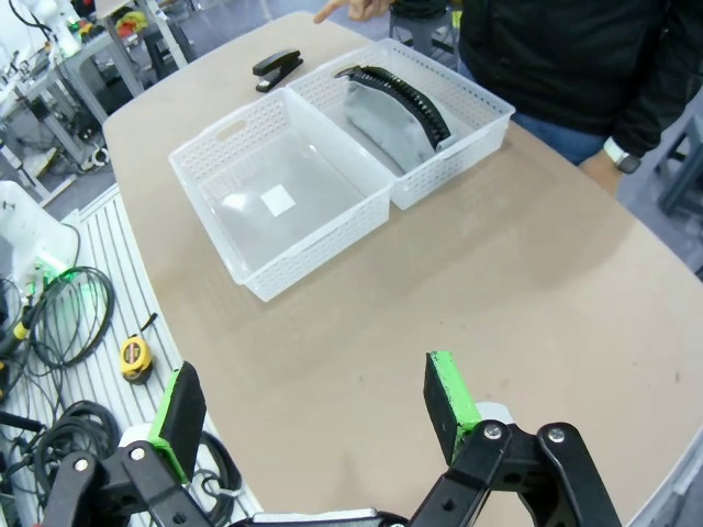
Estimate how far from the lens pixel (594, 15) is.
35.0 centimeters.

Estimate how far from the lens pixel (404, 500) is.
35.0 centimeters.

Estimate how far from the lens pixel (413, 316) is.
44.0 centimeters.

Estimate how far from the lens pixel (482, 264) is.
45.2 centimeters.

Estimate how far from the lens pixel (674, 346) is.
32.9 centimeters.

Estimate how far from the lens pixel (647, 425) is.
30.3 centimeters.

